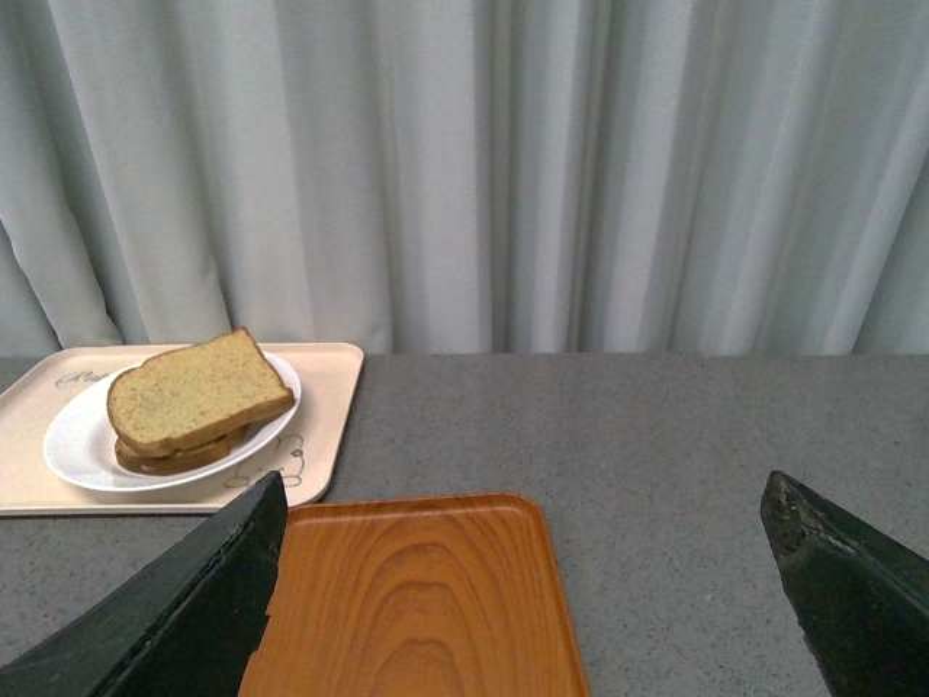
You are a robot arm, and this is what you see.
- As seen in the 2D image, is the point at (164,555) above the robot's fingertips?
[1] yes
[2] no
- [2] no
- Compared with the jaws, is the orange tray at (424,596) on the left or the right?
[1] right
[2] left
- [2] left
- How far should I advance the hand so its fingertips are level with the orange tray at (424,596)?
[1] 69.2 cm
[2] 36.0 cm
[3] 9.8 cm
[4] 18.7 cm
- [4] 18.7 cm
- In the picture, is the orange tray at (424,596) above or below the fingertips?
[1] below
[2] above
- [1] below
